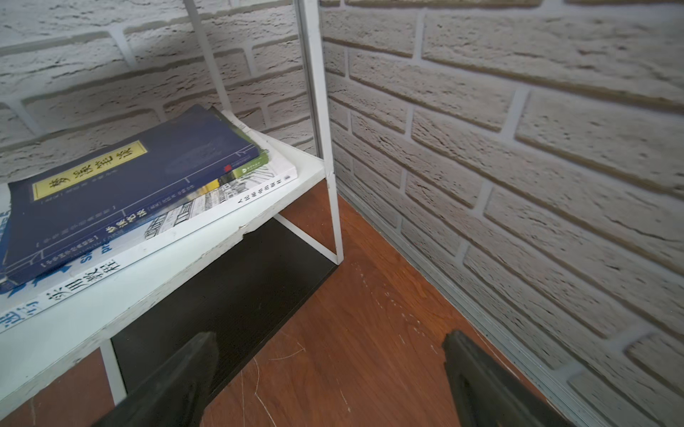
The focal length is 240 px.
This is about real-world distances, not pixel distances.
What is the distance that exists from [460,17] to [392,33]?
9.7cm

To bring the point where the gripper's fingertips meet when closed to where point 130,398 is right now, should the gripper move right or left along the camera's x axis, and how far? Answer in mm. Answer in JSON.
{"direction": "left", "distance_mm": 54}

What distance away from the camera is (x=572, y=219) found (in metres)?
0.209

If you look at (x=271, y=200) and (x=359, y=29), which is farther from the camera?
(x=359, y=29)

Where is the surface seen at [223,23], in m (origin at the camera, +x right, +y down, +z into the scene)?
(-0.171, -0.274, 0.373)

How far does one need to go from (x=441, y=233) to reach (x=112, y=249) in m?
0.377

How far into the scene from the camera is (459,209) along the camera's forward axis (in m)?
0.313

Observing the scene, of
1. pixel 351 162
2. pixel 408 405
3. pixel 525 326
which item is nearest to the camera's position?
pixel 408 405

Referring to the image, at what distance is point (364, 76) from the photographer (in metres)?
0.374

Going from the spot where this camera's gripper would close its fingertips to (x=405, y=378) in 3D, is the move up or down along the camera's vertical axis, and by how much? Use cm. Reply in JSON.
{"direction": "down", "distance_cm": 13.0}

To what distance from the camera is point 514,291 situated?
0.292 m

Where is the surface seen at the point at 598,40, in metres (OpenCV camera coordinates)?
(0.176, -0.105, 0.158)

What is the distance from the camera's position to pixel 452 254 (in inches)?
14.04

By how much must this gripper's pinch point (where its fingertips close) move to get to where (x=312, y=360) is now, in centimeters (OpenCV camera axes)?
(-2.6, 12.3, 20.3)

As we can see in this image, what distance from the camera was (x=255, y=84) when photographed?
0.437m

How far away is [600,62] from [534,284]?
0.668 feet

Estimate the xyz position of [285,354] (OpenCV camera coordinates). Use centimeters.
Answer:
(-6.1, 17.1, 30.6)

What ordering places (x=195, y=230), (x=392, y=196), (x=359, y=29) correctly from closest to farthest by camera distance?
(x=195, y=230), (x=359, y=29), (x=392, y=196)

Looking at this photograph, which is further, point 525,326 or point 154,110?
point 154,110

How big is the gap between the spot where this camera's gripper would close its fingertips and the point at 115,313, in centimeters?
16.1

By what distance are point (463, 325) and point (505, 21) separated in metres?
0.312

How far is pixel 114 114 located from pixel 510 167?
0.522m

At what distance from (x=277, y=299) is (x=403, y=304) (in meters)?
0.184

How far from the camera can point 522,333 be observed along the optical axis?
308 mm

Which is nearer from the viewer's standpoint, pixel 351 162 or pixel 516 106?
pixel 516 106

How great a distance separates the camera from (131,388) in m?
0.294

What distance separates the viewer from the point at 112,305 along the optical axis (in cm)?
16.5
